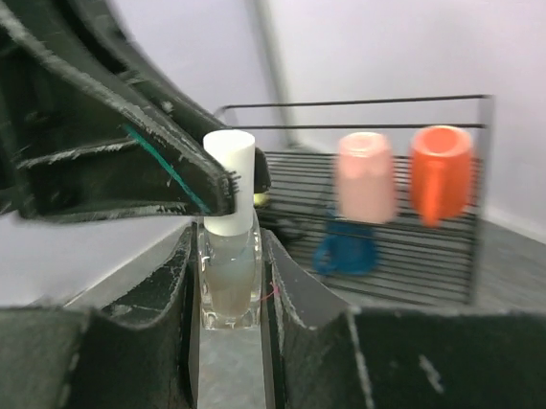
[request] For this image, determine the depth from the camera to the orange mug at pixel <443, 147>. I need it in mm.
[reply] 439
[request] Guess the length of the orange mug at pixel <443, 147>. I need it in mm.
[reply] 118
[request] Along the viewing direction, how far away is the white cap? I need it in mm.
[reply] 107
